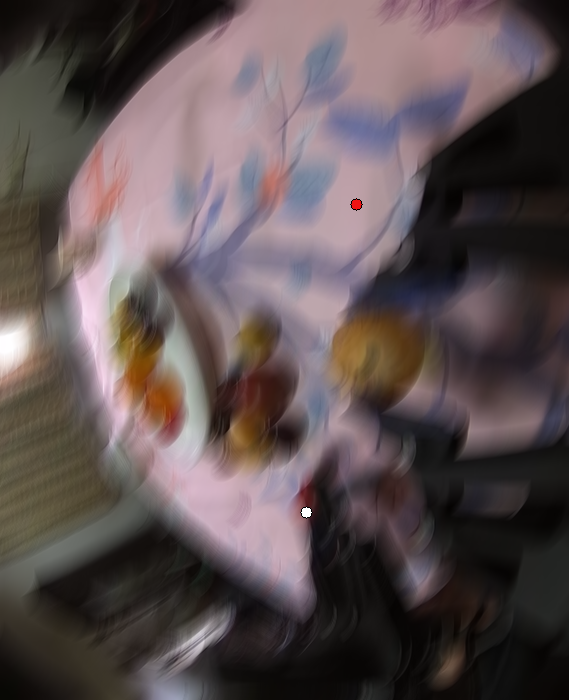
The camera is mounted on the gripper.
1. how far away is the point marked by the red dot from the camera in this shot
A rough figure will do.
approx. 5 inches
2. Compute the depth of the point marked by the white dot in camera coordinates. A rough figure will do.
approx. 7 inches
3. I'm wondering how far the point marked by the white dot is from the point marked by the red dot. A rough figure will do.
approx. 8 inches
